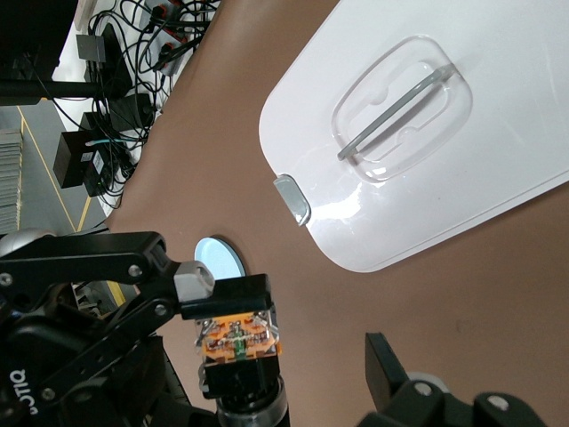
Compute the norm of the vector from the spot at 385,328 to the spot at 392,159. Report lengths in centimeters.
34.4
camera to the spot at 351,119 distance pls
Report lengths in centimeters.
34.7
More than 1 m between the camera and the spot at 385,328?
no
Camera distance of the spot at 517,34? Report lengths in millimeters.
241
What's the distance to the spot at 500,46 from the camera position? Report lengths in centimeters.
25.0
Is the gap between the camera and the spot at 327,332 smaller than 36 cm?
no
